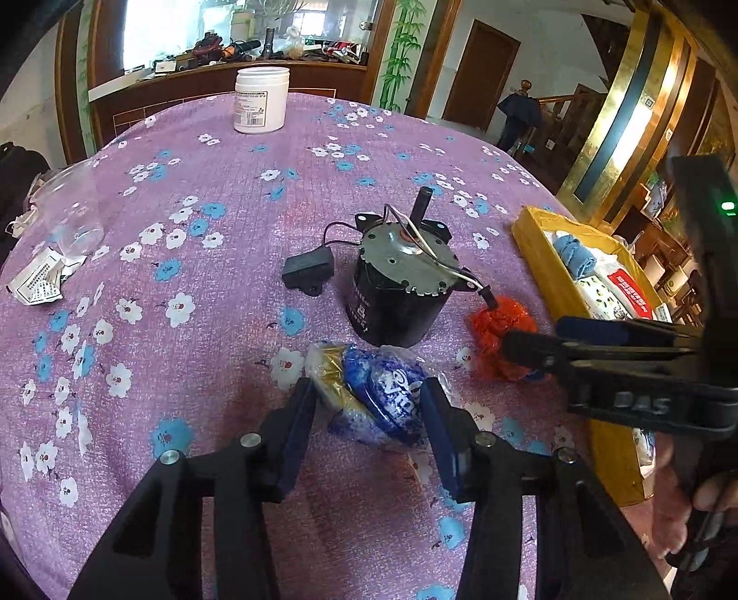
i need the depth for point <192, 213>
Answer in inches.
Roughly 8.4 in
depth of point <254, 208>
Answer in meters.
Roughly 0.233 m
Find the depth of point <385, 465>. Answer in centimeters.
Roughly 12.9 cm
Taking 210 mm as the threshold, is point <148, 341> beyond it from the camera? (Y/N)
N
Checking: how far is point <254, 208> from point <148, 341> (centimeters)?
Roughly 15.1 cm
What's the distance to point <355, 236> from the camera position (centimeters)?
Roughly 22.7 cm
